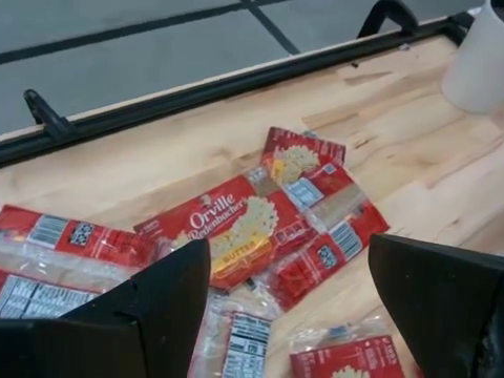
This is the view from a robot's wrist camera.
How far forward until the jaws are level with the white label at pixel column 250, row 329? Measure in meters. Approx. 0.150 meters.
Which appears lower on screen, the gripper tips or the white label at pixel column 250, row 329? The white label at pixel column 250, row 329.
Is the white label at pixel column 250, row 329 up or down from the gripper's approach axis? Down.
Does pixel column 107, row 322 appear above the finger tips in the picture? No.
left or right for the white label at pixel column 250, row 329 Left.
